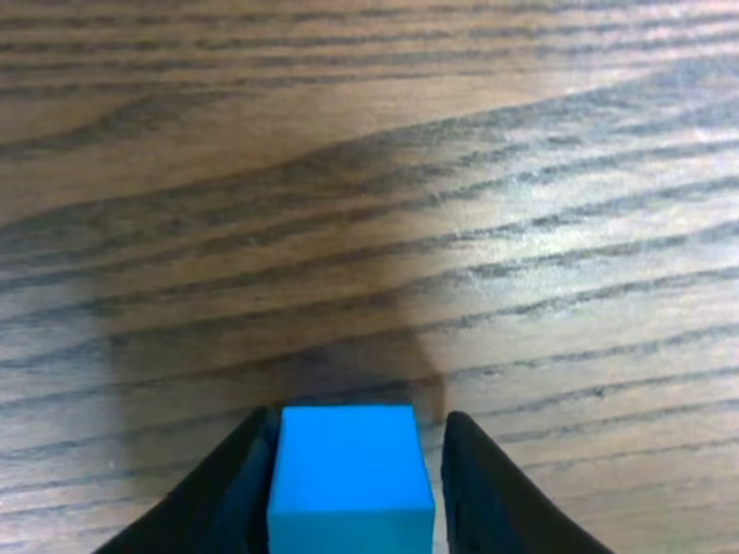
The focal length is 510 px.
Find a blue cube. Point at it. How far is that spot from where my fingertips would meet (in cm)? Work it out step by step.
Where the fingertips would meet: pixel (359, 437), depth ≈ 9.9 cm
Blue cube: pixel (351, 507), depth ≈ 7.0 cm
Ahead = object depth - fingertip depth = 7.0 - 9.9 = -2.9 cm
Right of the fingertips ≈ -0.1 cm
Down from the fingertips ≈ 0.1 cm
Distance = √(ahead² + right² + down²) = √((-2.9)² + (-0.1)² + 0.1²) = 2.9 cm
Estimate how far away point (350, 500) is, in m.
0.071
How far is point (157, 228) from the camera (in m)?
0.083
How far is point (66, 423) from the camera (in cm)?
9.5
